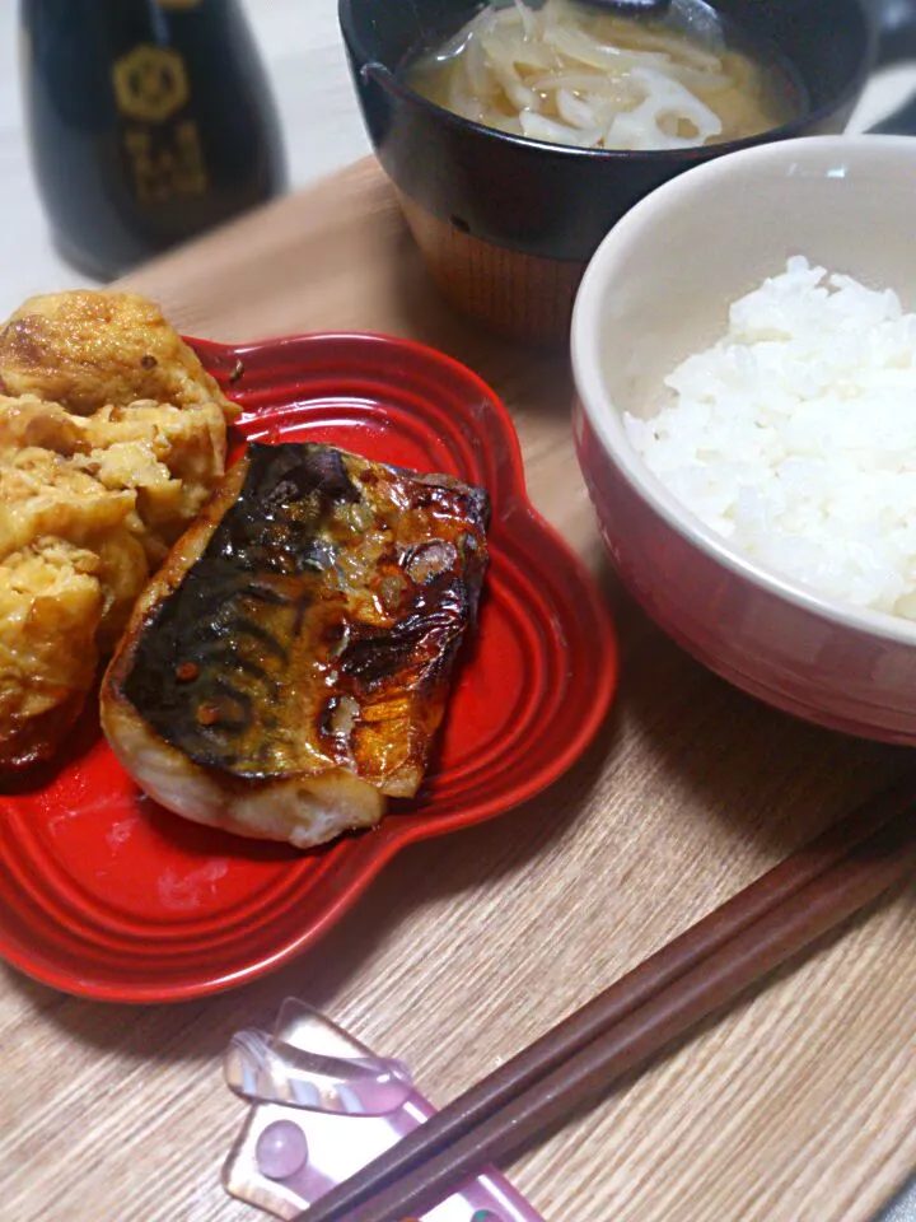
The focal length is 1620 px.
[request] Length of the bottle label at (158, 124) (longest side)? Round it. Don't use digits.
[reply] four centimetres
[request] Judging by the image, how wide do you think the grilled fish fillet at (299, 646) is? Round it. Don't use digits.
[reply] seven centimetres
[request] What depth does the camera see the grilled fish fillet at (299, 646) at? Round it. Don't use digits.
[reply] thirty-six centimetres
